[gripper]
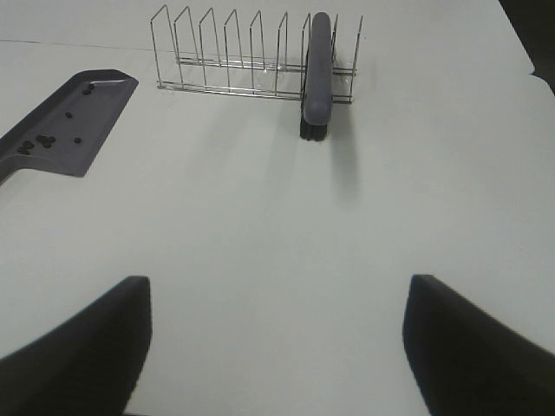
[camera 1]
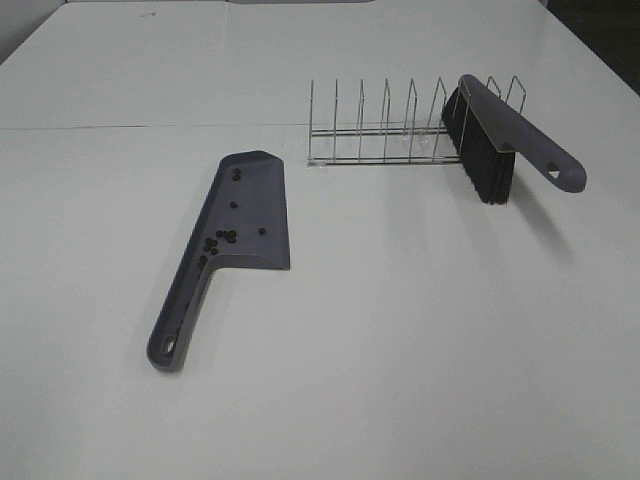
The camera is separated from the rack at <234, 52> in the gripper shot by 75 cm.
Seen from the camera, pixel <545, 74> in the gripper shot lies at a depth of 71 cm.
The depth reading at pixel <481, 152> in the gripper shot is 56 cm.
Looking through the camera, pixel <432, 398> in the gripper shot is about 10 cm away.
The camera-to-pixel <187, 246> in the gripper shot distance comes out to 45 cm.
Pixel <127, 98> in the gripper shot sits 64 cm from the camera.
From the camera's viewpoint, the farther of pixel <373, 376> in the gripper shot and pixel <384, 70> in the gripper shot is pixel <384, 70> in the gripper shot.
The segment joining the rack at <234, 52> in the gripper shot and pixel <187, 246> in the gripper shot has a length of 42 cm.
